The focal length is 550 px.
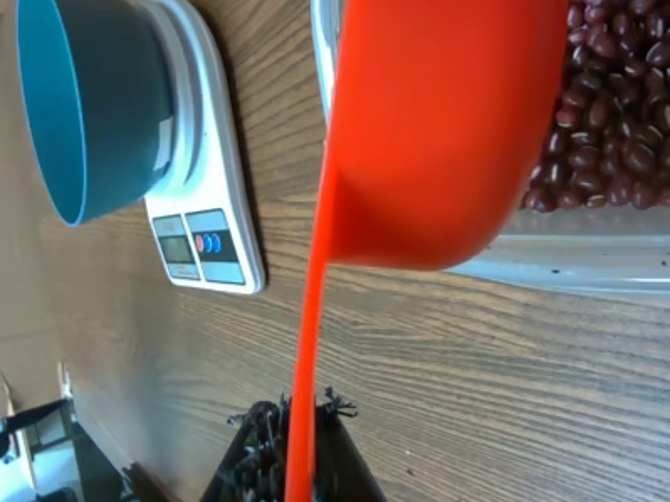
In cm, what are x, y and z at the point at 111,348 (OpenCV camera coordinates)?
(-31.2, 13.5, 74.8)

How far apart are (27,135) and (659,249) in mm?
1062

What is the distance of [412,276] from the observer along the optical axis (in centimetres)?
26.6

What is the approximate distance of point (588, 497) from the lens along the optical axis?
8.48 inches

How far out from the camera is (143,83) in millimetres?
317

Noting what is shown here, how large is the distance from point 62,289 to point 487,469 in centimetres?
89.2

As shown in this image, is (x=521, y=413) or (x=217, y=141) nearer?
(x=521, y=413)

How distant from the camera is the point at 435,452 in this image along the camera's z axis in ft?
0.912

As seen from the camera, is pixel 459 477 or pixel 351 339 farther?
pixel 351 339

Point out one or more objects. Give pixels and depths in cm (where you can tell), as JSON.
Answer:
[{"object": "bowl", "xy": [76, 93]}, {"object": "scale", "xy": [214, 185], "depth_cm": 36.1}, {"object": "clear tub", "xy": [647, 261]}]

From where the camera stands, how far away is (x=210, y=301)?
455mm

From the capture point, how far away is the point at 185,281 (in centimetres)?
44.9

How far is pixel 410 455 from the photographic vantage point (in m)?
0.293

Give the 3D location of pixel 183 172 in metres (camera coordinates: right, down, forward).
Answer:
(-0.104, -0.054, 0.367)

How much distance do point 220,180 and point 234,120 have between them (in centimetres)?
4.5

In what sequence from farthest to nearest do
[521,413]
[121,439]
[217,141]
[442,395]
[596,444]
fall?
[121,439]
[217,141]
[442,395]
[521,413]
[596,444]

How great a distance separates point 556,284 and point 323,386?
24.4cm

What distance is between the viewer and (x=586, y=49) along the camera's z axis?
0.153 meters
